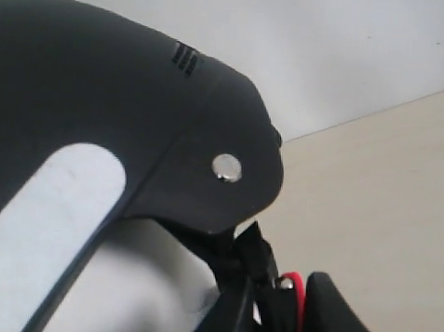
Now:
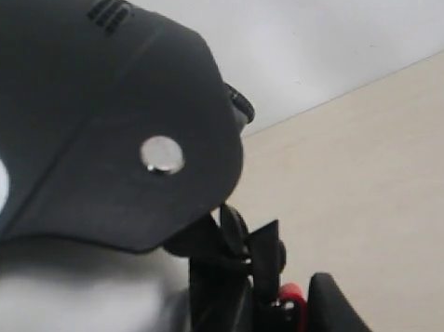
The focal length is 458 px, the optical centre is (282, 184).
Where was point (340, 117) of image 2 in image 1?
[333, 146]
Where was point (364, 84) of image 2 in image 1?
[358, 117]
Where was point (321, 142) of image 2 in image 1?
[314, 167]
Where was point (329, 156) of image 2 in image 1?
[321, 181]
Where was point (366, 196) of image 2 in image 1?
[353, 221]
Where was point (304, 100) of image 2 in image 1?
[301, 127]
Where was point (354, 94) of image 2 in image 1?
[347, 125]
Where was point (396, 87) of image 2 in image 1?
[386, 123]
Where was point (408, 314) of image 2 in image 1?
[385, 330]
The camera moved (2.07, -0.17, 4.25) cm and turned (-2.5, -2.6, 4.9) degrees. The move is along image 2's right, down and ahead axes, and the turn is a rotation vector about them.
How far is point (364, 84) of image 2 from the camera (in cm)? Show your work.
Same point in image 1: (358, 117)
Lens distortion: small
Without the rotation = (358, 117) rotated by (2.5, 2.6, -4.9) degrees = (373, 89)
Shift in x = 373 - 364 = 9 px, too small to triangulate
Estimated depth ~ 63.2 cm
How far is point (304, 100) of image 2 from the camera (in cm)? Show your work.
Same point in image 1: (301, 127)
Lens distortion: small
Without the rotation = (301, 127) rotated by (2.5, 2.6, -4.9) degrees = (316, 104)
Shift in x = 316 - 304 = 12 px
Pixels from centre = 316 - 282 = 34 px
Depth = (focal length * move right - pixels from centre * move ahead) / shift = (458 * 2.07 - 34 * 4.25) / 12 = (948.06 - 144.5) / 12 = 803.56 / 12 = 67.0 cm
